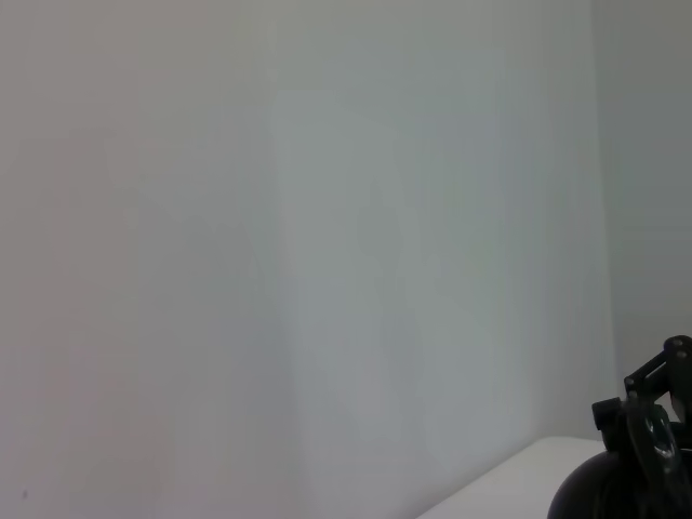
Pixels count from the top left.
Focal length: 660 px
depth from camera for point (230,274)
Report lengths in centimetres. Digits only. 52.2
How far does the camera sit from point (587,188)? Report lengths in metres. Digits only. 0.972
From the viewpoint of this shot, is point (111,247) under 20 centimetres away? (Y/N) N
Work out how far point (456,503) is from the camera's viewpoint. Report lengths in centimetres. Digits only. 71.0
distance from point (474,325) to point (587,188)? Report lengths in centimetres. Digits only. 34.3
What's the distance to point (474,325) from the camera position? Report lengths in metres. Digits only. 0.767
